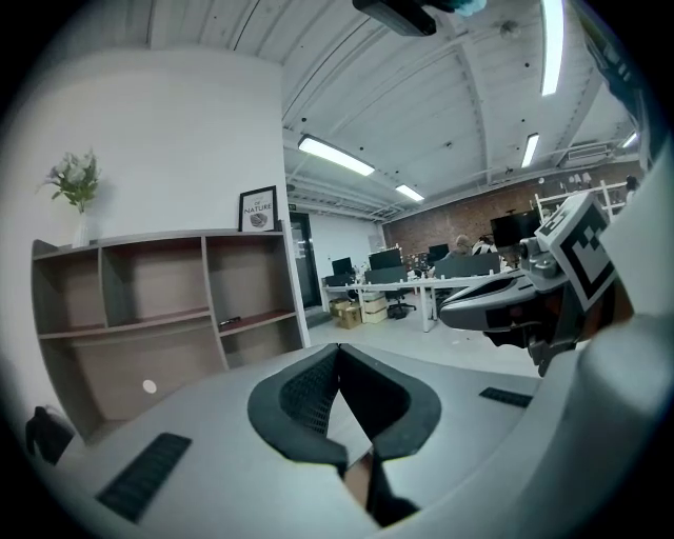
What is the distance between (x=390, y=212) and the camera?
189.79 inches

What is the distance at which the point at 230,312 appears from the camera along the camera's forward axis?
0.486 meters

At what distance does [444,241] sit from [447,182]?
1682 millimetres

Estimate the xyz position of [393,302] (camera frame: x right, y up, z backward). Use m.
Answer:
(1.339, -0.764, -3.479)

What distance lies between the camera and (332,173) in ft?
8.695

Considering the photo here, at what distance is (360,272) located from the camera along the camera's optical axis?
10.386ft

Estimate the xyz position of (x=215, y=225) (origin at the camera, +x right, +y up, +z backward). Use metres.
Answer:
(-0.421, 0.154, -0.478)

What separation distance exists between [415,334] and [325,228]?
324.8 cm

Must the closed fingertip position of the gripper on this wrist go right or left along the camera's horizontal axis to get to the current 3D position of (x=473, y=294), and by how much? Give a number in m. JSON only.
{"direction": "right", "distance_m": 0.155}

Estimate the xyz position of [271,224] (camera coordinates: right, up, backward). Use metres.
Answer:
(-0.221, 0.156, -0.526)

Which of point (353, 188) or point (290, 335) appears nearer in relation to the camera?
point (290, 335)

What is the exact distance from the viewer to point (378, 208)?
449.6 centimetres

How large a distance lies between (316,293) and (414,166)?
3569 millimetres

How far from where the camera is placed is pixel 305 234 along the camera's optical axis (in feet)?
12.761

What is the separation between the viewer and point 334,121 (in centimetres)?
155.2

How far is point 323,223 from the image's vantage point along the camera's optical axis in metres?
4.164

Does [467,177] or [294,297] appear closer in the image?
[294,297]

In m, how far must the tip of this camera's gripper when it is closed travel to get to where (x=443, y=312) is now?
0.117

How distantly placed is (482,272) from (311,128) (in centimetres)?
272.7

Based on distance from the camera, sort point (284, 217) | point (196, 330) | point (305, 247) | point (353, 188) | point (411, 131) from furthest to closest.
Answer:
1. point (305, 247)
2. point (353, 188)
3. point (411, 131)
4. point (284, 217)
5. point (196, 330)

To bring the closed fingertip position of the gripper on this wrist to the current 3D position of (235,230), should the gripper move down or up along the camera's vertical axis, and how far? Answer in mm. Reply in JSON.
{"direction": "up", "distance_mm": 197}

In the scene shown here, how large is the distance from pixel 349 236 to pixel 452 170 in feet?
10.326

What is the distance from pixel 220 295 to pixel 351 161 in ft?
6.664

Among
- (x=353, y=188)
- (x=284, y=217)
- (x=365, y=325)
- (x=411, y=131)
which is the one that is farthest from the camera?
(x=353, y=188)

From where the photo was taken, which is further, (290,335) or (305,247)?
(305,247)

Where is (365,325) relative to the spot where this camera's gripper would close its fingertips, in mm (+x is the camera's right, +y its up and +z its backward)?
(576, -1003, -2741)

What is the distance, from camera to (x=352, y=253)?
4.662m
